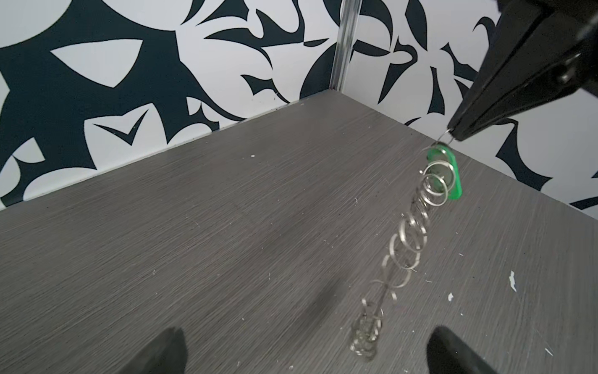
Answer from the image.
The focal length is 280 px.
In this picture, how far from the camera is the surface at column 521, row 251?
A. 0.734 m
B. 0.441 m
B.
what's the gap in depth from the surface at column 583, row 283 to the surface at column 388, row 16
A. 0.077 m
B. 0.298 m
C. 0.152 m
B.
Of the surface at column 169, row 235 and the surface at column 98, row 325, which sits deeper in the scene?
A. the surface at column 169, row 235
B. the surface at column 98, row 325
A.
